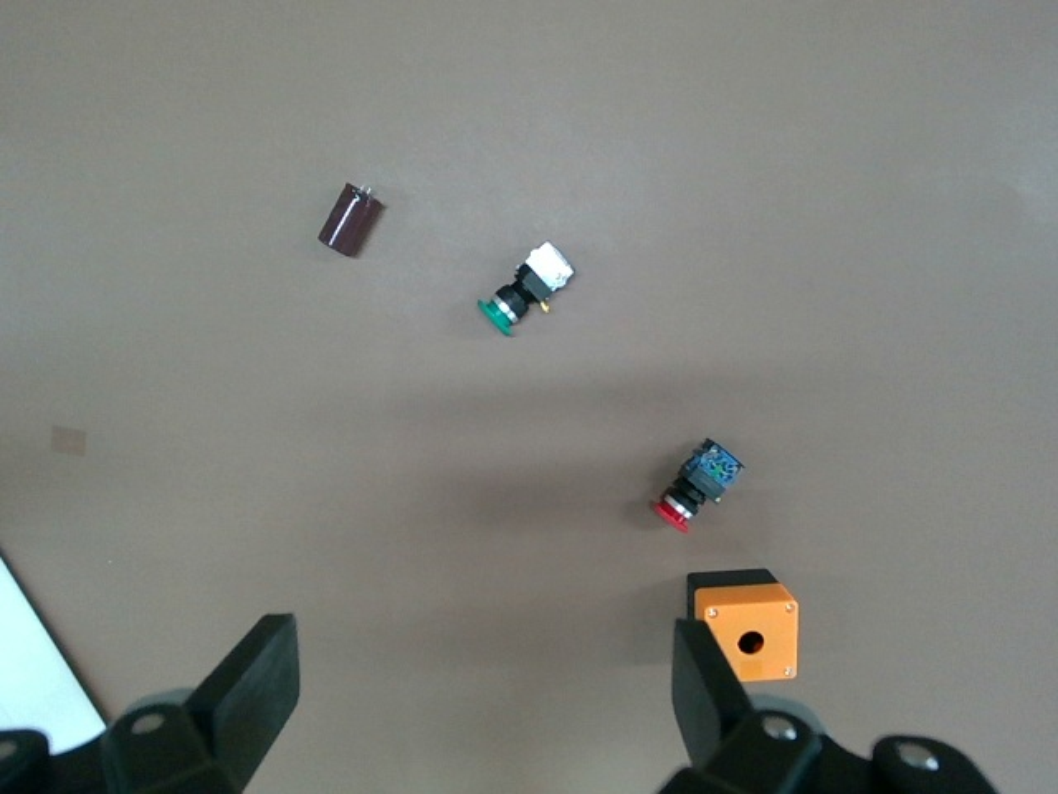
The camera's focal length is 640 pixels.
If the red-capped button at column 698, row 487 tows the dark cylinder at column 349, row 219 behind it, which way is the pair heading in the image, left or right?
right
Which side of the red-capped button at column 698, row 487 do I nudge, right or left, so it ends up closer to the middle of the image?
right
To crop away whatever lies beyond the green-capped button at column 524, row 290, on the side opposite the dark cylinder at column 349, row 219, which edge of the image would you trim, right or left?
right
